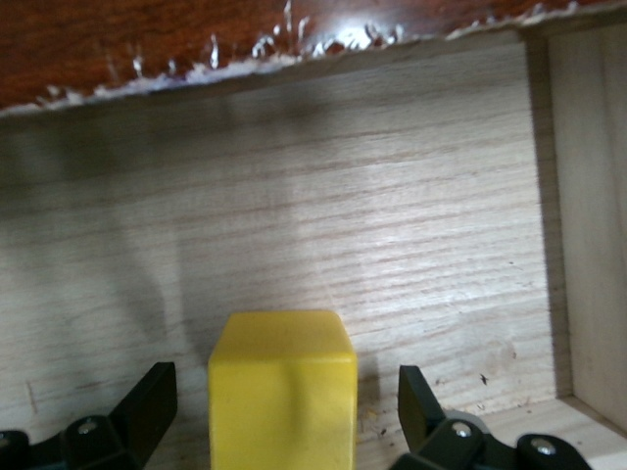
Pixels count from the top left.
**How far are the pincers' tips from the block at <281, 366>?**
The gap is 44 millimetres.

